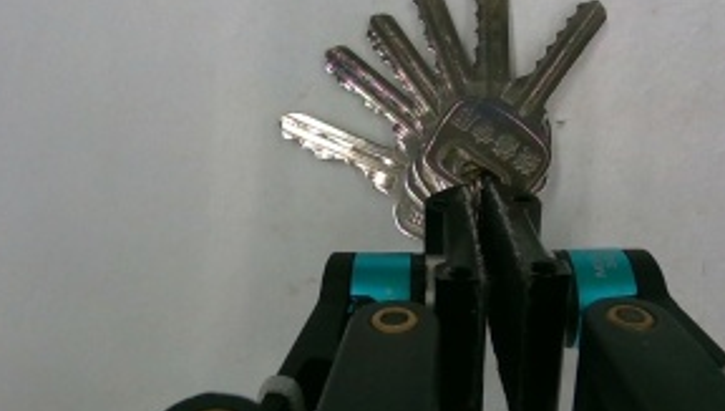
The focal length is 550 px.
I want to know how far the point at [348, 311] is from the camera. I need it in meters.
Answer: 0.087
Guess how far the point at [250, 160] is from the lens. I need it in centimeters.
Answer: 13.4
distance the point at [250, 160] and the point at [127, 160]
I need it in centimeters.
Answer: 3.2
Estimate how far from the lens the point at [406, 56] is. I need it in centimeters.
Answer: 12.3
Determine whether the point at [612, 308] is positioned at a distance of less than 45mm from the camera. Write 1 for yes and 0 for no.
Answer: 0
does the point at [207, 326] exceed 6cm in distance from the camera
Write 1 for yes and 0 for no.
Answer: 1
